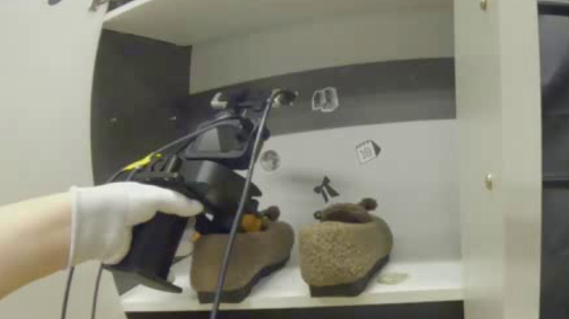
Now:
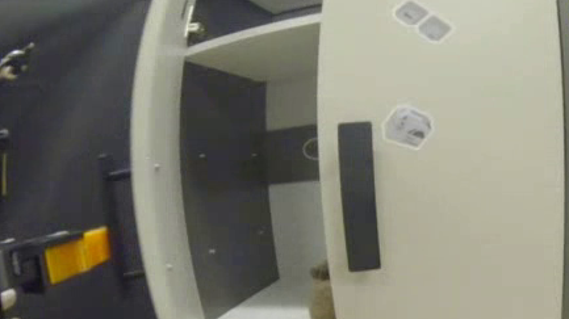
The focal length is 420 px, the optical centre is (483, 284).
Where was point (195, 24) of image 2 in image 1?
out of view
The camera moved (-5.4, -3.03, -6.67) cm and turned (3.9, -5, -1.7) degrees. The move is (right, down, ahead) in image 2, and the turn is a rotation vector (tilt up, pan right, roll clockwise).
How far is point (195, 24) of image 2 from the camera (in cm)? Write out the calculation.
In image 1: out of view, so can't triangulate
Depth by eye ≈ 37.3 cm
